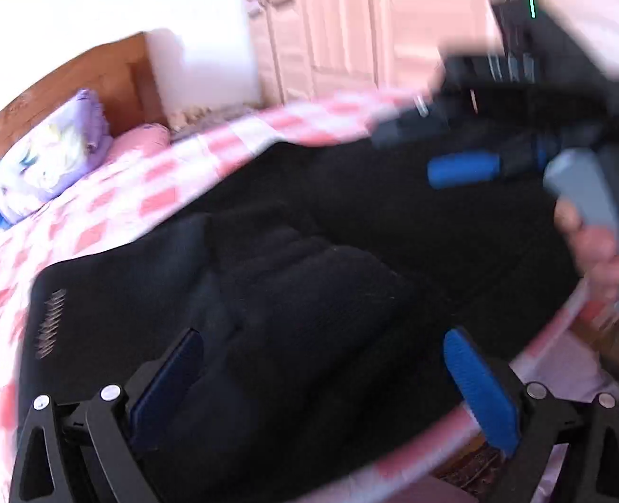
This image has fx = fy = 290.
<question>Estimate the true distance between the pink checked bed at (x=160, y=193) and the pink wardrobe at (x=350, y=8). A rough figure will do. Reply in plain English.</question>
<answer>The pink wardrobe at (x=350, y=8) lies at a distance from the pink checked bed at (x=160, y=193) of about 0.76 m.</answer>
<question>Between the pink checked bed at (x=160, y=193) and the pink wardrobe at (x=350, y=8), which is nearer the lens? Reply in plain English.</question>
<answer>Comparing the pink wardrobe at (x=350, y=8) and the pink checked bed at (x=160, y=193), the smaller distance from the camera belongs to the pink checked bed.</answer>
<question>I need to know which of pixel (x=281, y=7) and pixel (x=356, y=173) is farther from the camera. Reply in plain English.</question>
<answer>Of pixel (x=281, y=7) and pixel (x=356, y=173), the one with the larger depth is pixel (x=281, y=7).</answer>
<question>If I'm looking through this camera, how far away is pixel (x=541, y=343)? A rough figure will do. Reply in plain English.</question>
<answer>The distance from the camera to pixel (x=541, y=343) is 0.14 m.</answer>
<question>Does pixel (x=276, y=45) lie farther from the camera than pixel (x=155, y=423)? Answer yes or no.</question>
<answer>yes</answer>
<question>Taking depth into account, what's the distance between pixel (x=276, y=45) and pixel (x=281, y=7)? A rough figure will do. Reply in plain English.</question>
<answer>Measured point to point, pixel (x=276, y=45) and pixel (x=281, y=7) are 0.24 m apart.</answer>
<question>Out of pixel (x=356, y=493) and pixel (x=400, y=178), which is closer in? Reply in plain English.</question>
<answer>In this photo, of pixel (x=356, y=493) and pixel (x=400, y=178), the one closer to the camera is pixel (x=356, y=493).</answer>
